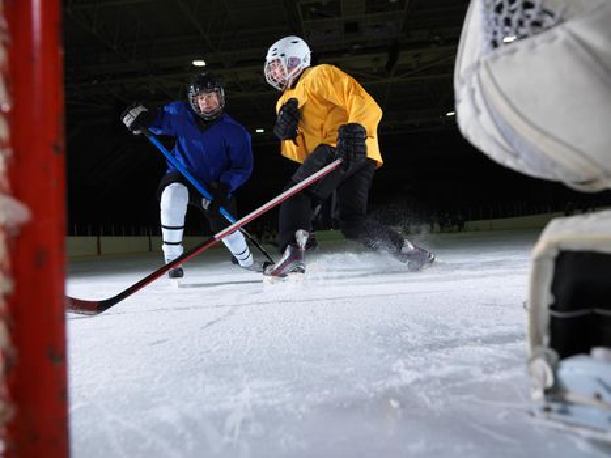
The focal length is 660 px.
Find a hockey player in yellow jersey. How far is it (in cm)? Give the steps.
Position in the image: (325, 139)
Edges: (296, 37), (351, 238)
Size in the image = √((351 − 296)² + (238 − 37)²) = 208 px
True size ≈ 109.2 cm
Distance from the camera = focal length × true size ÷ size in the image = 660 × 109.2 ÷ 208 = 346.5 cm
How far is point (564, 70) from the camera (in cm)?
154.2
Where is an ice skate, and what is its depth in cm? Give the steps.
Position in the image: (289, 259)
Edges: (272, 281), (306, 232)
Size in the image = √((306 − 272)² + (281 − 232)²) = 60 px
True size ≈ 30.8 cm
Distance from the camera = focal length × true size ÷ size in the image = 660 × 30.8 ÷ 60 = 338.8 cm
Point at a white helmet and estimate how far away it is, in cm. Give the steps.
Position in the image: (287, 62)
Edges: (272, 85), (300, 38)
Size in the image = √((300 − 272)² + (85 − 38)²) = 55 px
True size ≈ 28.5 cm
Distance from the camera = focal length × true size ÷ size in the image = 660 × 28.5 ÷ 55 = 342.0 cm
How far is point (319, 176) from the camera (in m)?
3.325
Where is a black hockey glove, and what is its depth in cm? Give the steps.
Position in the image: (351, 144)
Edges: (348, 168), (353, 123)
Size in the image = √((353 − 348)² + (168 − 123)²) = 45 px
True size ≈ 22.1 cm
Distance from the camera = focal length × true size ÷ size in the image = 660 × 22.1 ÷ 45 = 324.1 cm
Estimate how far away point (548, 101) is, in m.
1.552
